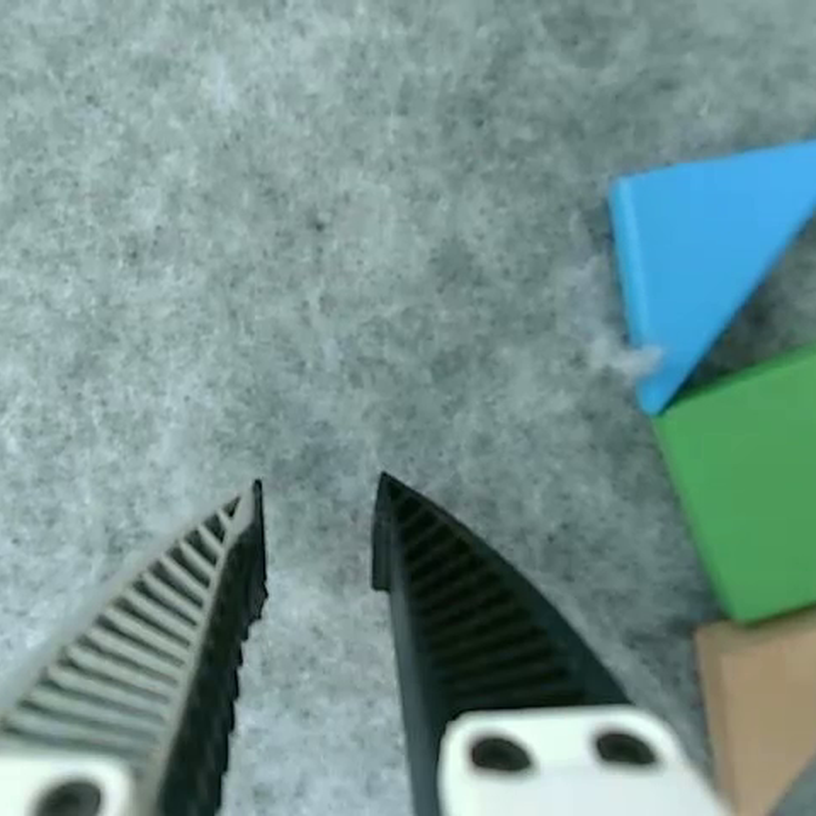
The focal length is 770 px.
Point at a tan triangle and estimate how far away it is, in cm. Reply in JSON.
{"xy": [786, 679], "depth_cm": 11.6}
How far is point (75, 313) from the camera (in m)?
0.13
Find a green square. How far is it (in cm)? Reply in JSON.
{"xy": [779, 454], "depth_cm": 11.2}
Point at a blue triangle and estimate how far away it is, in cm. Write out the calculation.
Pixel: (702, 228)
Opposite edges: (631, 177), (763, 278)
Size in pixels = √((763 − 631)² + (278 − 177)²) = 166 px
True size ≈ 2.3 cm
Distance = focal length × true size ÷ size in pixels = 770 × 2.3 ÷ 166 = 10.7 cm
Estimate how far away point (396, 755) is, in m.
0.14
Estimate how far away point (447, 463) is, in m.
0.13
